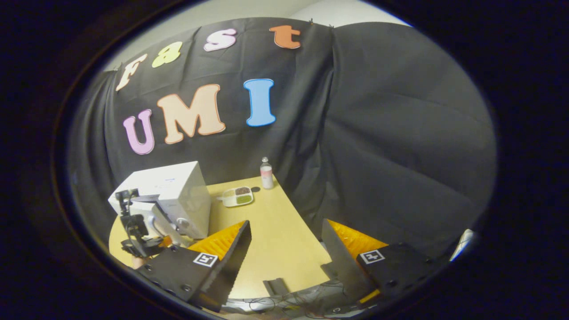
Give me the range from the camera to the microwave oven at pixel (171, 191). Report lengths in cm. 34.4 cm
please estimate depth for the surface at (306, 92)
Report lengths in cm. 72.6 cm
What's the distance to the small bottle at pixel (266, 173) from the camera position in cm? 72.0 cm
Let me check the distance from the small bottle at pixel (266, 173) to the microwave oven at pixel (171, 191). Report lengths in cm. 46.9 cm
Is the surface at (326, 134) further away from the camera than the surface at (392, 202)? Yes or no? yes
distance camera the surface at (292, 214)
Report lengths in cm. 57.8 cm
